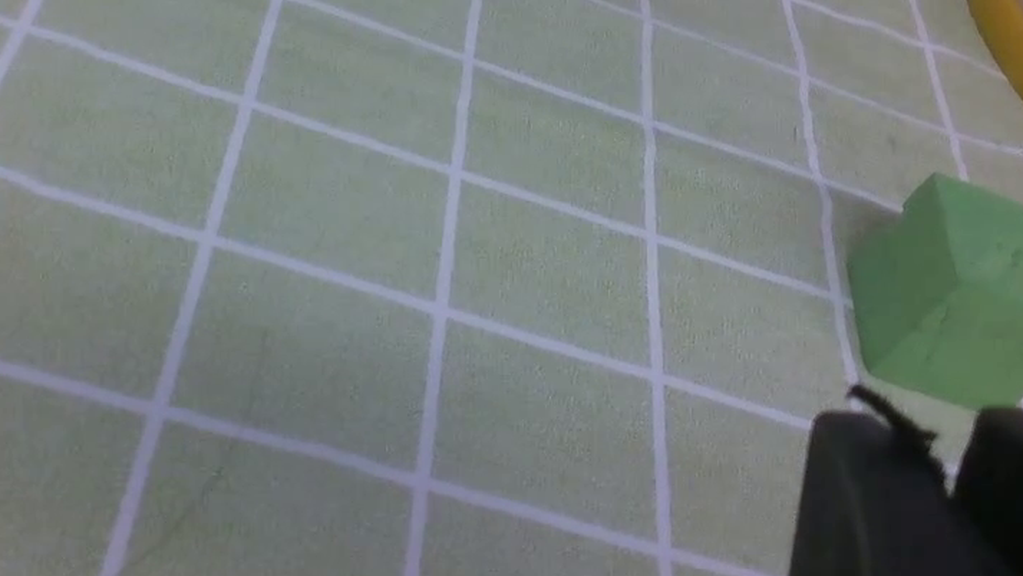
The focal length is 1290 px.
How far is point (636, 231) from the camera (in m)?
0.295
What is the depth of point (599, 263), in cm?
28.3
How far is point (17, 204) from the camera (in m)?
0.238
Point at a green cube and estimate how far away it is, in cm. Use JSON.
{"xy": [970, 290], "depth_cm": 27.2}
